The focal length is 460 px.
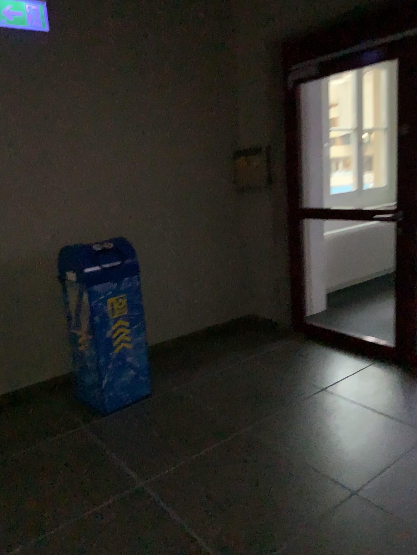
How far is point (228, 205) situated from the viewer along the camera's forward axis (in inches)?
165

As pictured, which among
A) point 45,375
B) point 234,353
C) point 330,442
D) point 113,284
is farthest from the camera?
point 234,353

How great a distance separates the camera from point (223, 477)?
223 cm

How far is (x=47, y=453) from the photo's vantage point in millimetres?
2541

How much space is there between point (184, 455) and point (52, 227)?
5.92 feet

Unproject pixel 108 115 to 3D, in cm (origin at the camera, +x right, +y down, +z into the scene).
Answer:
(-73, -115, 339)

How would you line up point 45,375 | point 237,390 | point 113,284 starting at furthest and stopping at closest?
point 45,375
point 237,390
point 113,284

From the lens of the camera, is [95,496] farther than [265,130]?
No

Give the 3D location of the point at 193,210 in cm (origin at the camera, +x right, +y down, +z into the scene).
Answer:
(-12, -53, 397)

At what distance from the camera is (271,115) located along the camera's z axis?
3955 mm

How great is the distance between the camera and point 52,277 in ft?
10.8

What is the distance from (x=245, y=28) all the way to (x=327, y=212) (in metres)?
1.68

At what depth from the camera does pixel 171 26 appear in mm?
3629

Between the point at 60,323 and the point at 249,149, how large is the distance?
214 cm

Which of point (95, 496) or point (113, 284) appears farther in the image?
point (113, 284)

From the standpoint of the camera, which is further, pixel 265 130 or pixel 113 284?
pixel 265 130

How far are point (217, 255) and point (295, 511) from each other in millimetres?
2529

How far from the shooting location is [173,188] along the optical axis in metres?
3.82

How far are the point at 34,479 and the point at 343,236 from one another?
12.0 feet

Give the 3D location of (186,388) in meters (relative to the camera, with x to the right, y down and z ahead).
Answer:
(-0.14, 0.81, 3.19)

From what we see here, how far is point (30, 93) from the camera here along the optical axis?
305 centimetres

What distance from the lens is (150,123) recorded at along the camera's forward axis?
361cm

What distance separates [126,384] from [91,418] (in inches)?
11.6
